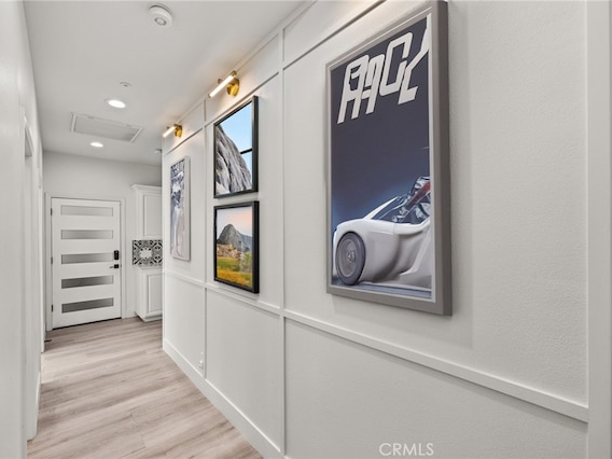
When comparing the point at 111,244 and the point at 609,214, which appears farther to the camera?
the point at 111,244

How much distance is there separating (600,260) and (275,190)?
146cm

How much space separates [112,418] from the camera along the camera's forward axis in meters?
2.31

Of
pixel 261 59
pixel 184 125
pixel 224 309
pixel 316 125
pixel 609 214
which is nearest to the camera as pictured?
pixel 609 214

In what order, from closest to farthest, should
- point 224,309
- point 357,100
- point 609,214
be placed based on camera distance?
point 609,214 → point 357,100 → point 224,309

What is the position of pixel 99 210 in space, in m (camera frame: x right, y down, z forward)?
(-3.32, -0.30, 4.80)

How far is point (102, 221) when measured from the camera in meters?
4.82

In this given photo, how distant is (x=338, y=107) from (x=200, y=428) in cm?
237

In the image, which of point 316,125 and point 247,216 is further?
point 247,216

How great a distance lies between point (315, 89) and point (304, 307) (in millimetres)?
1162

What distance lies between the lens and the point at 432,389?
45.5 inches

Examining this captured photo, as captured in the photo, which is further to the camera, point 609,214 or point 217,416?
point 217,416

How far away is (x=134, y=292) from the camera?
16.6 ft

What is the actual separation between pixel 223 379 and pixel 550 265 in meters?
2.31

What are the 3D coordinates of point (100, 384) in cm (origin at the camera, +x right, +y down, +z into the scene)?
(-195, 146, 283)

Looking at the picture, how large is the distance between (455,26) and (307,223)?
1.02 meters

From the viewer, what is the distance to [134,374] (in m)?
3.03

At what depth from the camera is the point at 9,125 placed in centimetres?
110

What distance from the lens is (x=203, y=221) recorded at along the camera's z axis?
2.74m

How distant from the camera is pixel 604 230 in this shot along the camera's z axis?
2.62 ft

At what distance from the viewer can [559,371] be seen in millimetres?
882

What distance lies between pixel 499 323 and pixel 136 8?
2.22m

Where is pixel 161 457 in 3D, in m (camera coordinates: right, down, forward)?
(-0.93, 1.46, 1.94)
